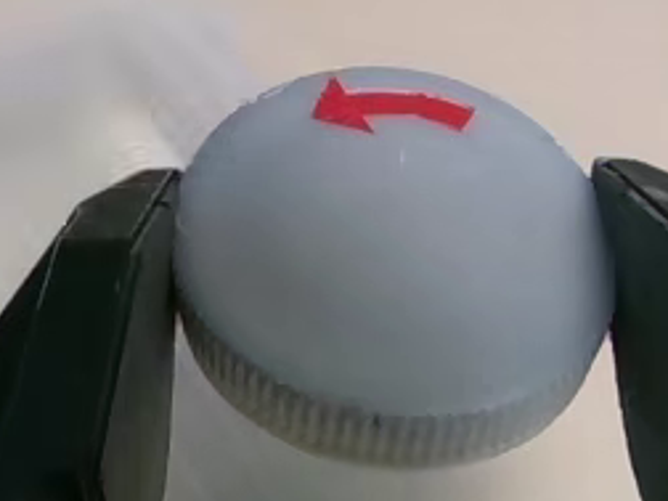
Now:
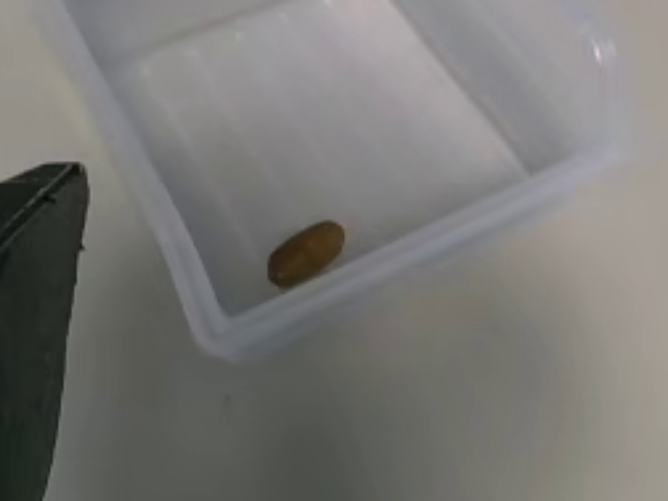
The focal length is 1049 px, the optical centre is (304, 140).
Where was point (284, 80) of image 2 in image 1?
hidden
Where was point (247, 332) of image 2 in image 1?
out of view
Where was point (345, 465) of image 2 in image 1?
out of view
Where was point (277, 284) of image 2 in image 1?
out of view
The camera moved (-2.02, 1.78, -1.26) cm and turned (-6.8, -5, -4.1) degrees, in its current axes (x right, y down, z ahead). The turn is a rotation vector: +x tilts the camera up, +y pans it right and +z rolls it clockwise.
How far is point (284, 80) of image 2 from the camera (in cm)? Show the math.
Match in image 1: hidden, so can't triangulate
Estimated depth ~ 27.4 cm
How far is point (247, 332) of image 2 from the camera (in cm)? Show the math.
Match in image 1: out of view, so can't triangulate
Estimated depth ~ 22.3 cm
